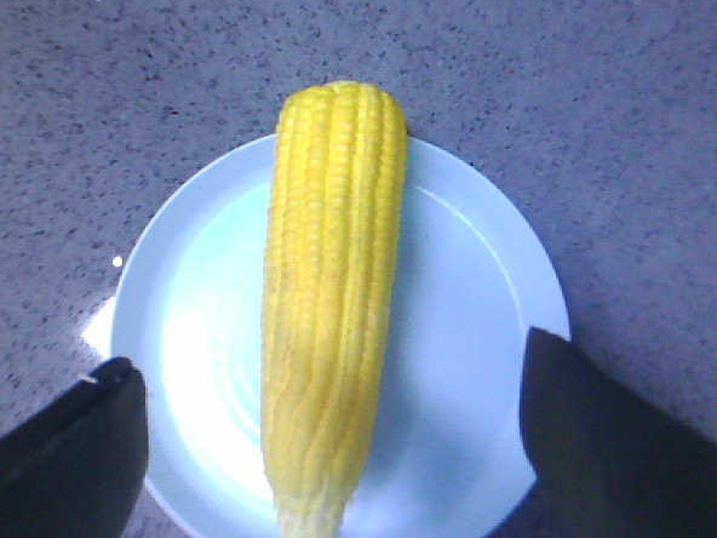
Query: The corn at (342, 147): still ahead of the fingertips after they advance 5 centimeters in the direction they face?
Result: Yes.
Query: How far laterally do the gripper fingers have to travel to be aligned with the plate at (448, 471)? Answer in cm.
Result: Right: 4.5 centimeters.
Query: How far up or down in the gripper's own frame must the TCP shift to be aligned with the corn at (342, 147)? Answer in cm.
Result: Up: 2.5 centimeters.
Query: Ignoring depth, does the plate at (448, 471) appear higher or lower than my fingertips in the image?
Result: Lower.
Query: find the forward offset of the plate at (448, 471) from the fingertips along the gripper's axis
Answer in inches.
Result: ~3.6 inches.
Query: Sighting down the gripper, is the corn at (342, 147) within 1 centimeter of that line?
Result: No.
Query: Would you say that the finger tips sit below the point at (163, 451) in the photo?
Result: No.
